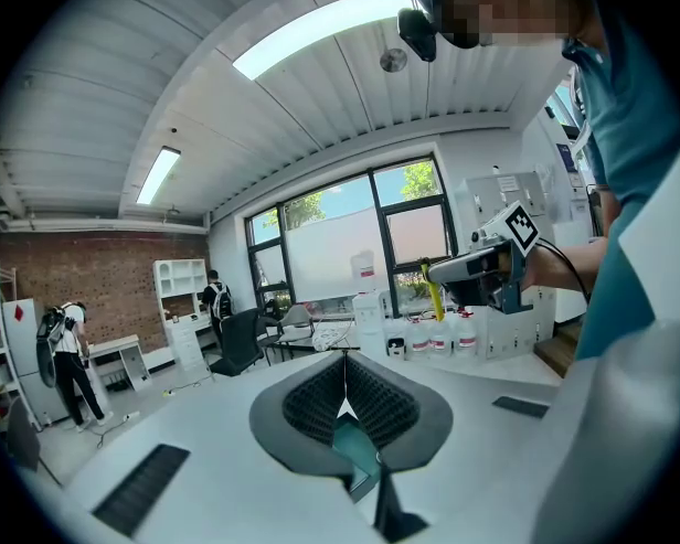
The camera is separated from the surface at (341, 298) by 3.00 m.
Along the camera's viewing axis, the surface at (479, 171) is 1.69 m out.
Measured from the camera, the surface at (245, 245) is 3.46 m away.
